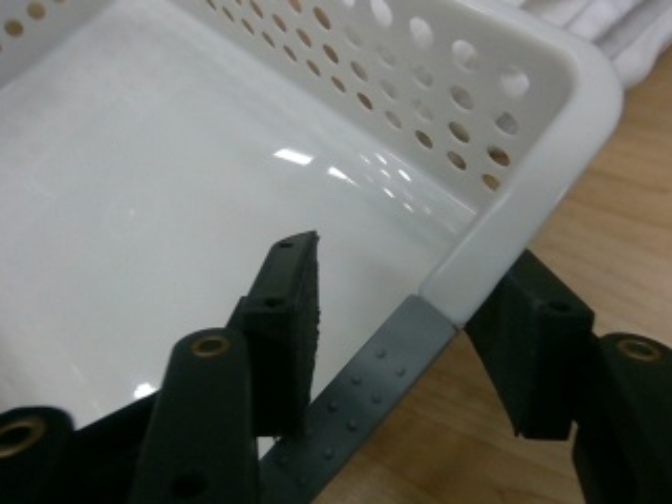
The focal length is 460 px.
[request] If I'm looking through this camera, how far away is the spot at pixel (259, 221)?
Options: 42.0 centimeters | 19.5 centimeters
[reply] 19.5 centimeters
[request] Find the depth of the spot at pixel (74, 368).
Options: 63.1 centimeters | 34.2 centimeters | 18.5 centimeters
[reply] 18.5 centimeters
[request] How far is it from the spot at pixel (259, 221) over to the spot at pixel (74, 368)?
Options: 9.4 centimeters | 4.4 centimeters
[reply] 9.4 centimeters
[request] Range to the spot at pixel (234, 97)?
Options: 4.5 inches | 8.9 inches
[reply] 8.9 inches
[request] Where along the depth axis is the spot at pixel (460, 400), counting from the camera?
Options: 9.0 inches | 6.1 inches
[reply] 6.1 inches
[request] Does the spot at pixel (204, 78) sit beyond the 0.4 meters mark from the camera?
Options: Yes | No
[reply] No
